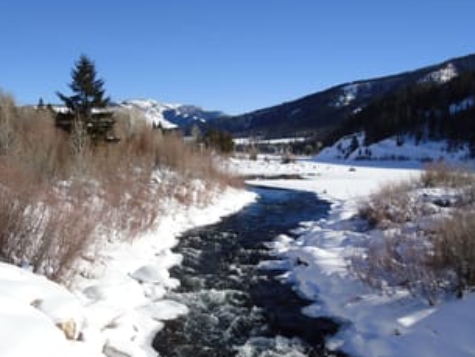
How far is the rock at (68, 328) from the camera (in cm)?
569.7
